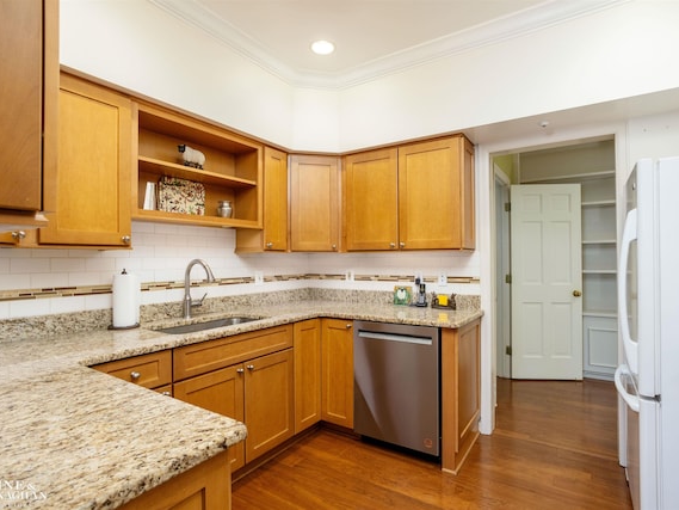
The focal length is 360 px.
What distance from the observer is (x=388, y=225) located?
282 centimetres

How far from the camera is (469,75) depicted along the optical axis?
7.94ft

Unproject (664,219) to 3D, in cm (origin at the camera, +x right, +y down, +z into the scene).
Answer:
(133, -15, 142)

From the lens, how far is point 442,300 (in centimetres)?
276

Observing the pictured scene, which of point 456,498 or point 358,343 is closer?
point 456,498

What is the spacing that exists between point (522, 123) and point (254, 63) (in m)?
1.92

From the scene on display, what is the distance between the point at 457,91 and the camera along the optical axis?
2.47 metres

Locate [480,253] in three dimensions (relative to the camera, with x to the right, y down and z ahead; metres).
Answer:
(1.09, -0.01, 2.76)

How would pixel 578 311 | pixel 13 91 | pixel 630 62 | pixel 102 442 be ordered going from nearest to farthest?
pixel 13 91, pixel 102 442, pixel 630 62, pixel 578 311

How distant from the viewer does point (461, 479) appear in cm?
212

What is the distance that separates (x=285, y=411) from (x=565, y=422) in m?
2.20

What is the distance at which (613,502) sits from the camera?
1876 millimetres

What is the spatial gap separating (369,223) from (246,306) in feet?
3.96

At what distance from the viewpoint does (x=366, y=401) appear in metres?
2.49

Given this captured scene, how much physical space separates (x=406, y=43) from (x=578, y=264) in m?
2.81

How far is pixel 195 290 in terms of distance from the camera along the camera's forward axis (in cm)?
263

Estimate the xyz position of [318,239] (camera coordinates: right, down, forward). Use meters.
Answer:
(-0.18, -0.13, 3.04)

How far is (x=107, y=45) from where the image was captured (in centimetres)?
187

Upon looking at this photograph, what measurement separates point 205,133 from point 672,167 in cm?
249

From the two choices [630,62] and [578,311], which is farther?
[578,311]

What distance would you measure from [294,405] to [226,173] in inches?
70.6

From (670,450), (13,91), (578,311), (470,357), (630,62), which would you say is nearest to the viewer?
(13,91)

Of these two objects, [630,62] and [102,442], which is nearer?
[102,442]
